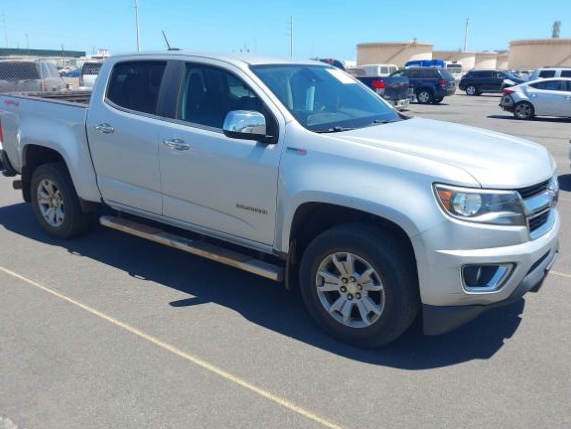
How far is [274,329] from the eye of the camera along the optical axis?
157 inches

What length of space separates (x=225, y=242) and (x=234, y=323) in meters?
0.84

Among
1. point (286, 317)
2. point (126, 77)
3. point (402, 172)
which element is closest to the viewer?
point (402, 172)

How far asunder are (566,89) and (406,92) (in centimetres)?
648

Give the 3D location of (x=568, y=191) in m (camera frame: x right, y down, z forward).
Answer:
(4.23, -0.34, 8.16)

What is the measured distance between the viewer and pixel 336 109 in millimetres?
4378

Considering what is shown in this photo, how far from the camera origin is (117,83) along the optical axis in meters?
5.01

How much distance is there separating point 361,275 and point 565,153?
383 inches

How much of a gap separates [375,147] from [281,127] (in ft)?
2.34

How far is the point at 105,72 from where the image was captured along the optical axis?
5.11 meters

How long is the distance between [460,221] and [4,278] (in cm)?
395

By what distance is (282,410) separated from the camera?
10.1ft

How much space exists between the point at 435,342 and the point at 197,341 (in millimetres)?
1661

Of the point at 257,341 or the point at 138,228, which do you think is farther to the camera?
the point at 138,228

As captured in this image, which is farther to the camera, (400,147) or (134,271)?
(134,271)

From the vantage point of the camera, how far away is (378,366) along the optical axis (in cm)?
351

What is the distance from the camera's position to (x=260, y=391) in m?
3.24

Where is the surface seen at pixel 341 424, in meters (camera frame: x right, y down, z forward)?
(0.30, 1.13, 2.95)

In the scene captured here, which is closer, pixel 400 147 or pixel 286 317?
pixel 400 147

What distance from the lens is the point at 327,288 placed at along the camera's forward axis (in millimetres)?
3746

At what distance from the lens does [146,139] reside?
4.58 metres

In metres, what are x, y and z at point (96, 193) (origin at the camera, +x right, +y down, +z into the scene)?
(-1.82, -0.20, 5.21)

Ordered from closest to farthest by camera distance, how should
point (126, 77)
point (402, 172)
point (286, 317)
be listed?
point (402, 172) → point (286, 317) → point (126, 77)
